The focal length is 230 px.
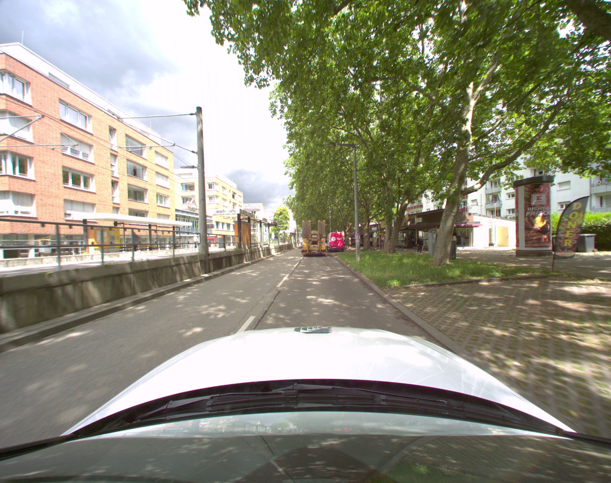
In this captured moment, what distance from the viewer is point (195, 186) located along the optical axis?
9.57 metres

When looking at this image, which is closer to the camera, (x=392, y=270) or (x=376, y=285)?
(x=376, y=285)

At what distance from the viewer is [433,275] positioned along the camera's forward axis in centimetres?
766

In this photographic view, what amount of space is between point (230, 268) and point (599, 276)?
44.0ft

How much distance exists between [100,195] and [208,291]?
2399 cm

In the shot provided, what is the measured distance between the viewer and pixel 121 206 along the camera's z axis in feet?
81.7

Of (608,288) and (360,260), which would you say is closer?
(608,288)

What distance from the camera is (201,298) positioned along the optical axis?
6.25m

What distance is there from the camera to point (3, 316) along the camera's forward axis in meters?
3.49

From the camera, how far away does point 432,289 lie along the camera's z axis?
6.52m

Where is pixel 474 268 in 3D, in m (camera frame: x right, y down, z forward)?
(5.70, 0.96, 7.89)

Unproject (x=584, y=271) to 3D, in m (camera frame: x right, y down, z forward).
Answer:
(8.42, 0.94, 7.02)

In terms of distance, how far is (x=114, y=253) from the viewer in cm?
1693

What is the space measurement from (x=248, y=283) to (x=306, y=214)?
83.9 ft

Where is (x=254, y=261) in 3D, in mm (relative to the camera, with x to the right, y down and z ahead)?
(-3954, 1500, 16401)

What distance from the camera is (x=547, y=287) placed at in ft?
18.9

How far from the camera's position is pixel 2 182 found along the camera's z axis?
15.8 meters

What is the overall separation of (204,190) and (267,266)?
5.89 m

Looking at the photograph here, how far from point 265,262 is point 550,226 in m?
19.9

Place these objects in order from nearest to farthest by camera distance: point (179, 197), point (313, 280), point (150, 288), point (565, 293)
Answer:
point (565, 293), point (150, 288), point (313, 280), point (179, 197)

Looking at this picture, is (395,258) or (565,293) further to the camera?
(395,258)

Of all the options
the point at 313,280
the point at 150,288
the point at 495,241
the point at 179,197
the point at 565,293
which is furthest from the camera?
the point at 179,197

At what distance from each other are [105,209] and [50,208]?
476 centimetres
